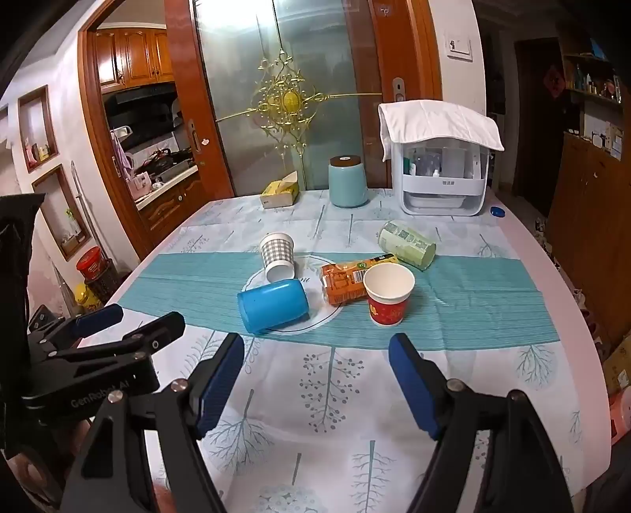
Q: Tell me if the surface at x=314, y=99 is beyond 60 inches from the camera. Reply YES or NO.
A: NO.
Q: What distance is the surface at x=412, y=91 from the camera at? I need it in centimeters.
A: 53.2 centimeters.
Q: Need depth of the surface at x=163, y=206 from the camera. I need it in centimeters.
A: 140.3 centimeters.
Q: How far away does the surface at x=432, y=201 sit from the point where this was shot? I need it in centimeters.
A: 55.7 centimeters.
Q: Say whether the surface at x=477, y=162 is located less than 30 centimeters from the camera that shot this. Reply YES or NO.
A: NO.
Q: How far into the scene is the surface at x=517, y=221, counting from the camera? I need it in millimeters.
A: 512 millimeters.
